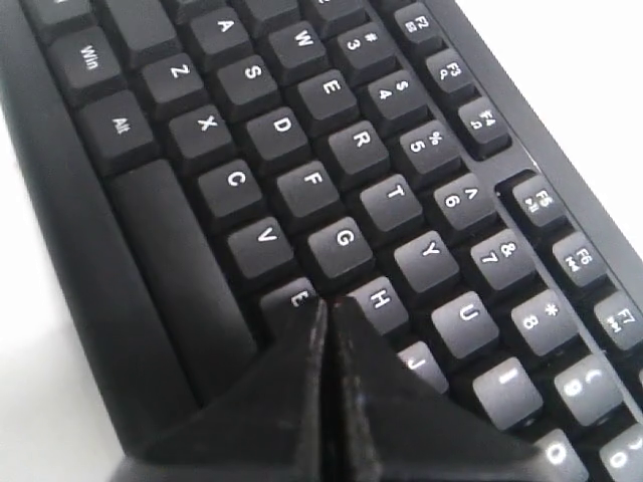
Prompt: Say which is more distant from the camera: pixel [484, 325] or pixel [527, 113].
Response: Pixel [527, 113]

